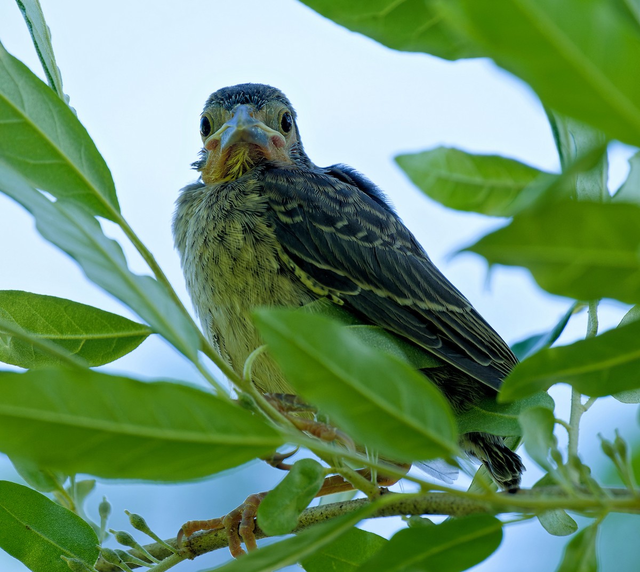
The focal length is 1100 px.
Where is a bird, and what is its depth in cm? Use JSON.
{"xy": [319, 256], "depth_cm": 30.7}
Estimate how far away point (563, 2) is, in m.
0.15
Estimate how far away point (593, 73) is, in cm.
15.2
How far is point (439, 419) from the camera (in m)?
0.17
